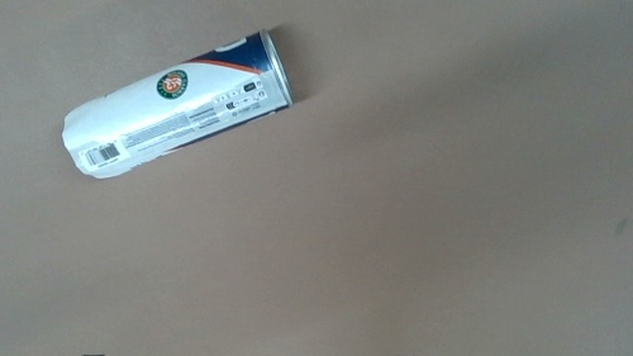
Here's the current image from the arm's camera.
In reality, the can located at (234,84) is 6.7 cm wide.
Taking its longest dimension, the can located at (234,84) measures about 20.8 cm.
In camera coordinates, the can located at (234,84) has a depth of 42.5 cm.
